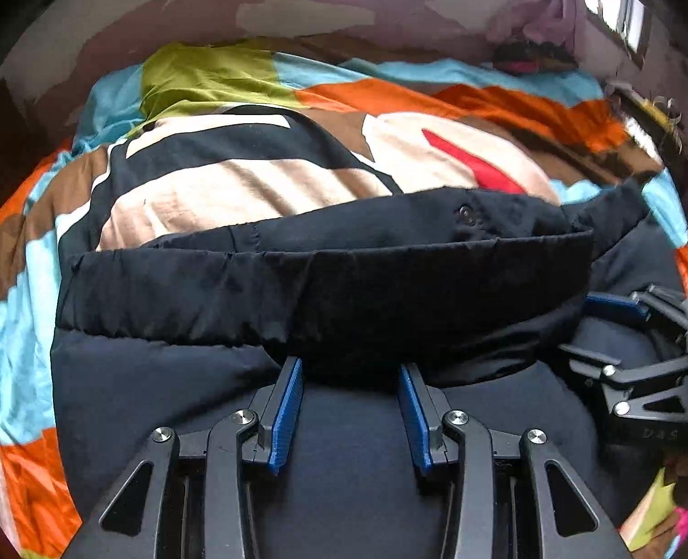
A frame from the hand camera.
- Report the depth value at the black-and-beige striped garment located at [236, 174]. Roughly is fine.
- The camera is 20 centimetres from the black-and-beige striped garment located at [236, 174].
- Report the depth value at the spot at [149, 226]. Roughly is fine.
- The camera is 17 centimetres from the spot at [149, 226].
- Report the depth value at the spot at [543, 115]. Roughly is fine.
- The camera is 40 centimetres from the spot at [543, 115].
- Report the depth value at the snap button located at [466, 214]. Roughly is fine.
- The camera is 14 centimetres from the snap button located at [466, 214].
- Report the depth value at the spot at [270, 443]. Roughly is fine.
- The camera is 7 centimetres from the spot at [270, 443].
